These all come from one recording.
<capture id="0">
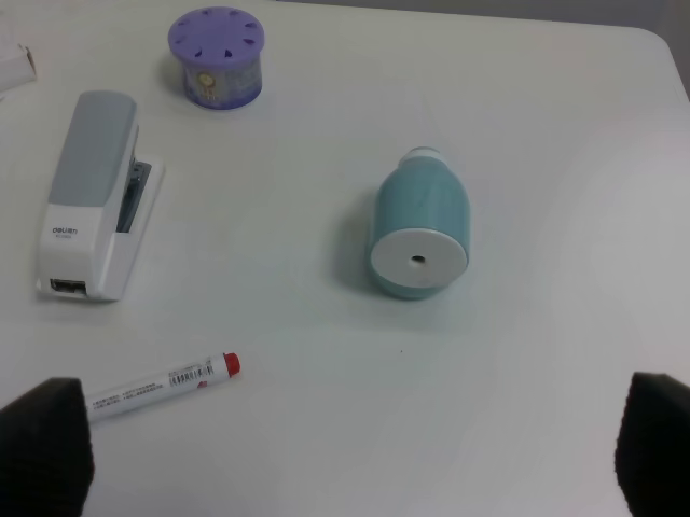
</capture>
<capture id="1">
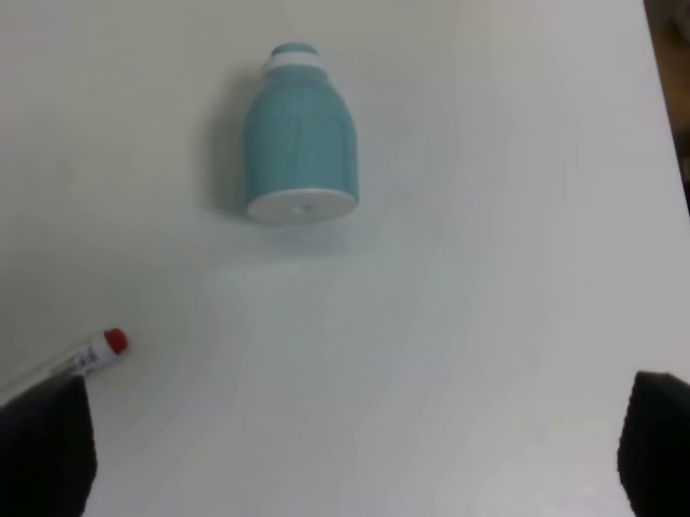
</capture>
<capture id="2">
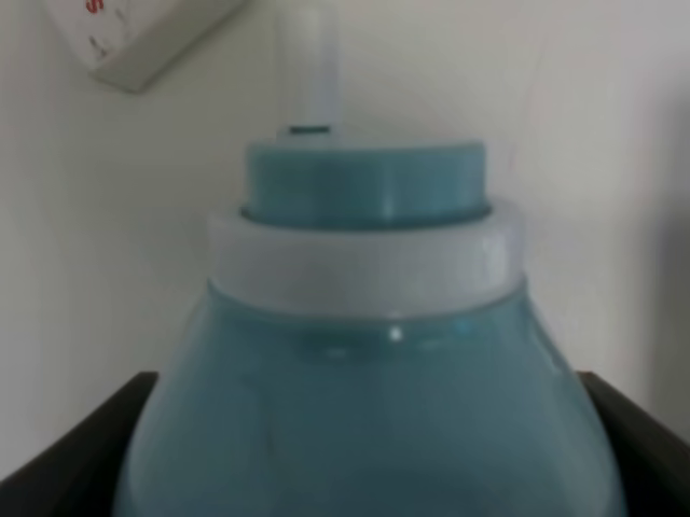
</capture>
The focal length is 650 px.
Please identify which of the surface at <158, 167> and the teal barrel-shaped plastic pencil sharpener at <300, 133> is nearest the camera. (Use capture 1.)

the teal barrel-shaped plastic pencil sharpener at <300, 133>

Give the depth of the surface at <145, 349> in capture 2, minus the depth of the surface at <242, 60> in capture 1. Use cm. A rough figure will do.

-20 cm

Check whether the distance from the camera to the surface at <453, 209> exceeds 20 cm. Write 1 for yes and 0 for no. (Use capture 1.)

1

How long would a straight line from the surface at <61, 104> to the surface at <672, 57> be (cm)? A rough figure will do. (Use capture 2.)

~18 cm

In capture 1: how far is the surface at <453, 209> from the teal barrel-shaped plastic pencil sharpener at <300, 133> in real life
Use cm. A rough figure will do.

~13 cm

